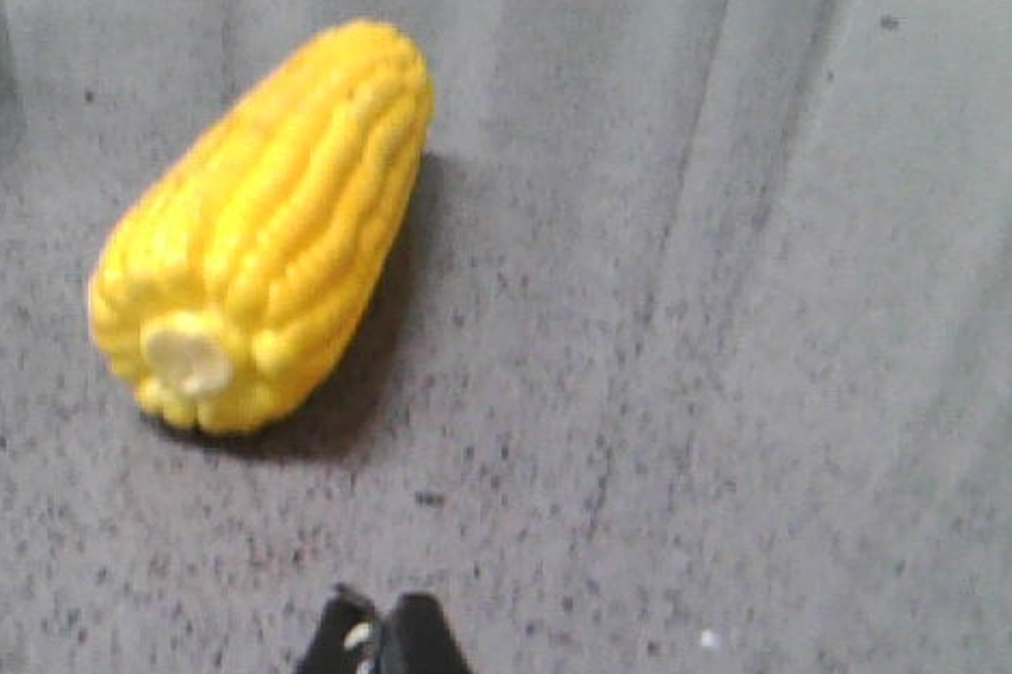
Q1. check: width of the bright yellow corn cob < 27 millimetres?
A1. no

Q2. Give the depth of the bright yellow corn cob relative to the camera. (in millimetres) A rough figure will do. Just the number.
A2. 193

